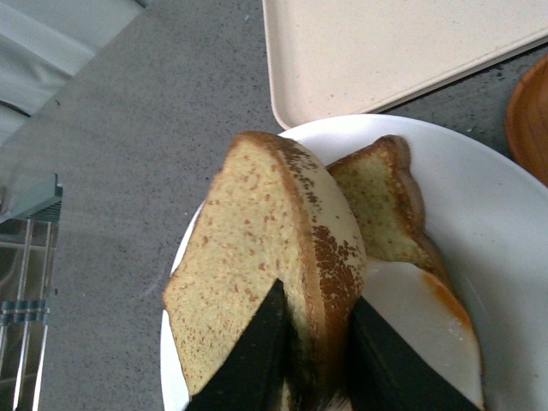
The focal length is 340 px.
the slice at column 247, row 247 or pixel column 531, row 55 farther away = pixel column 531, row 55
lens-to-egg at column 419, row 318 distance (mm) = 111
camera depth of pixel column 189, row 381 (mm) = 161
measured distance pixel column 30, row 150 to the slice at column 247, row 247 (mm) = 629
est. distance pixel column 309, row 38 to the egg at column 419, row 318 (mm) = 190
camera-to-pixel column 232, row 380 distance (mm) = 62
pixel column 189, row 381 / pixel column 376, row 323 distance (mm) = 119
